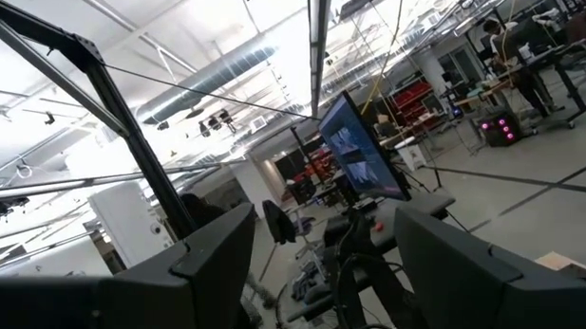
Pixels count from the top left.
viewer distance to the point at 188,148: 5.4 metres
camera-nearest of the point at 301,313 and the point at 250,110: the point at 301,313
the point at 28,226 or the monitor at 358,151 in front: the monitor at 358,151
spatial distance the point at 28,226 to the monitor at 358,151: 5.6 metres
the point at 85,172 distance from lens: 4.1 metres
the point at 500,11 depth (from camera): 5.1 metres
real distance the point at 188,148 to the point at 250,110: 1.3 metres
